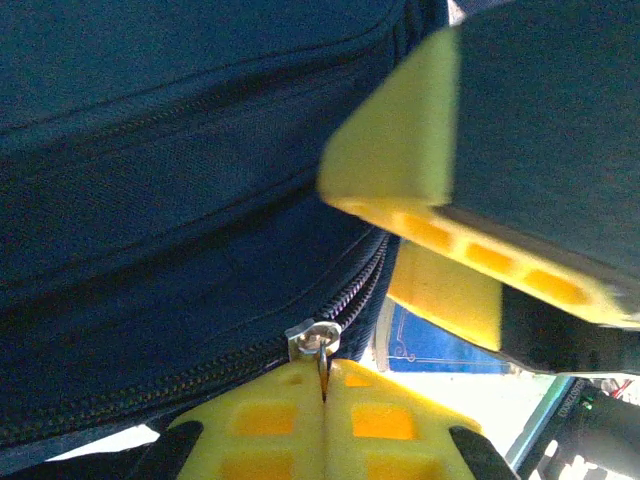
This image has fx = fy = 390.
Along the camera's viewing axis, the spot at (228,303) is 9.9 centimeters out.
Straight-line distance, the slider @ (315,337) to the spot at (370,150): 4.7 centimeters.
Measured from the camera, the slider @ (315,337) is 9.5 centimeters away.
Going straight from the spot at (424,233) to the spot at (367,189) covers 1.4 centimeters.
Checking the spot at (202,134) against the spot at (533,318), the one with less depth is the spot at (202,134).
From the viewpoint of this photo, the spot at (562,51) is 5.8 centimeters away.
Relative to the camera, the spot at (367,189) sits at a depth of 7.2 centimeters.
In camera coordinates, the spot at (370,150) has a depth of 7.5 centimeters.
